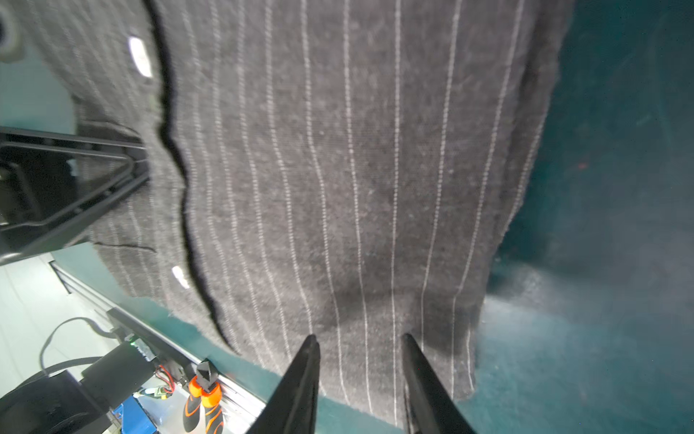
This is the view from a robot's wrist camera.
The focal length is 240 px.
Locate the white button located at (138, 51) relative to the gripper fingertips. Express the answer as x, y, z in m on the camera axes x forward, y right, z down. (-0.006, -0.077, -0.105)
